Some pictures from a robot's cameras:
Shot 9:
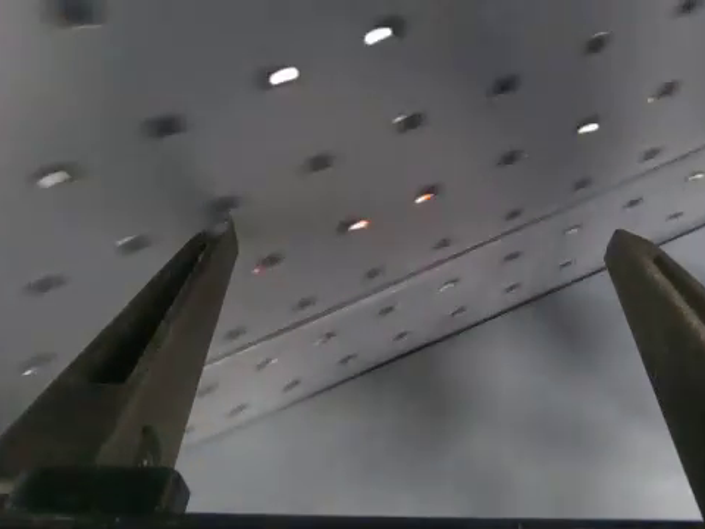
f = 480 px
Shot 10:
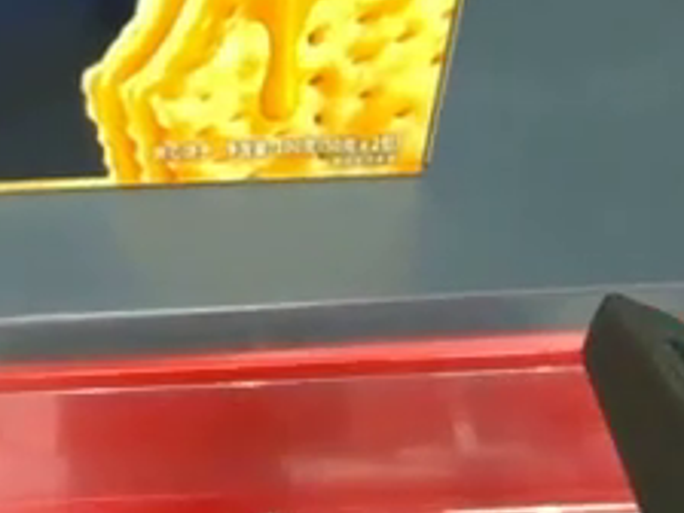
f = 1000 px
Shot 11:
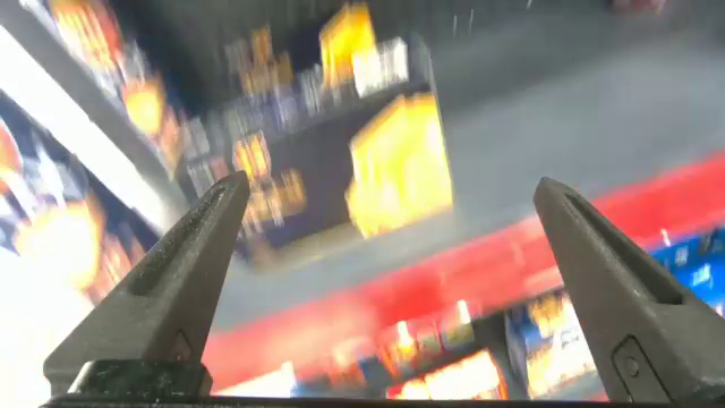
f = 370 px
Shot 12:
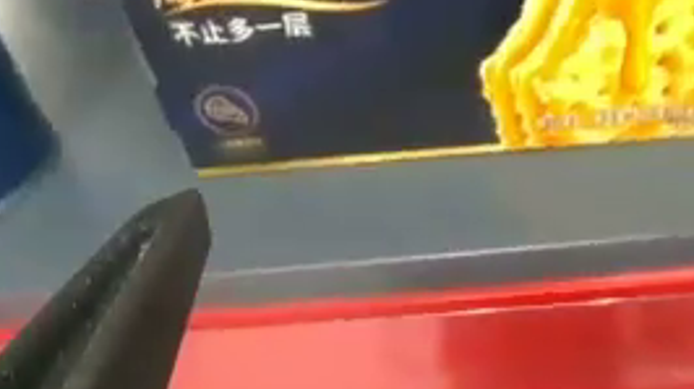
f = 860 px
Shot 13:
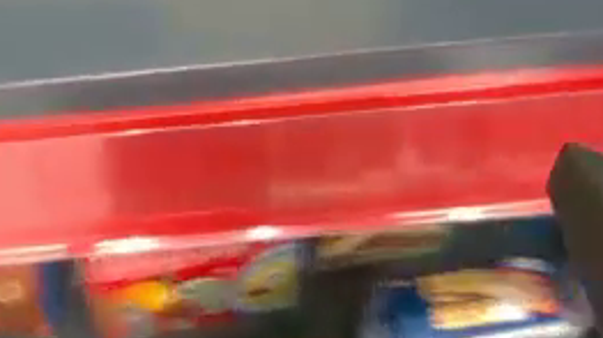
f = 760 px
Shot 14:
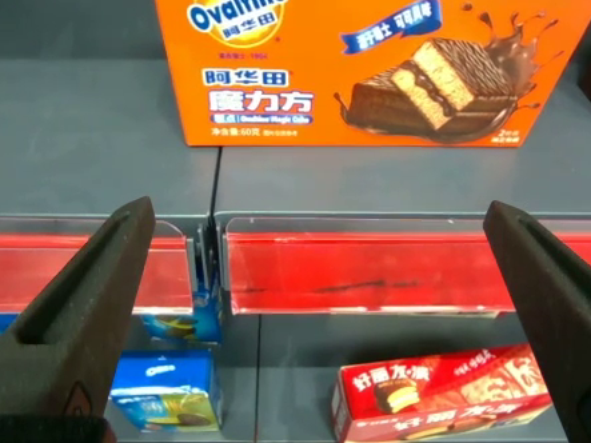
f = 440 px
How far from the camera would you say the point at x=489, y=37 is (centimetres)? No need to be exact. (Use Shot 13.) 20
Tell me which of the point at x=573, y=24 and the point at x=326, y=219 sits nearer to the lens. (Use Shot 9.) point at x=573, y=24
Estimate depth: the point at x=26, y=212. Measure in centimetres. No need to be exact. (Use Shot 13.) 19
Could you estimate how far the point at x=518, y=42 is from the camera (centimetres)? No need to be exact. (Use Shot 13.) 20
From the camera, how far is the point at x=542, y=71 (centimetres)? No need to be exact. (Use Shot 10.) 27
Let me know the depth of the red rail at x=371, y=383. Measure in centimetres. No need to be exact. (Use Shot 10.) 20
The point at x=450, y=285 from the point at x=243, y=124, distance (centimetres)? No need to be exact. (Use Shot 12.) 7
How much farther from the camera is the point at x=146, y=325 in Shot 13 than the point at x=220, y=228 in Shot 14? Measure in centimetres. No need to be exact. 33
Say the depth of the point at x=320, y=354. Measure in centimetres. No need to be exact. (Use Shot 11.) 24
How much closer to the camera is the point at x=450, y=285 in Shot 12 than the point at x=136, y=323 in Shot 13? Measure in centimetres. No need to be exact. 31
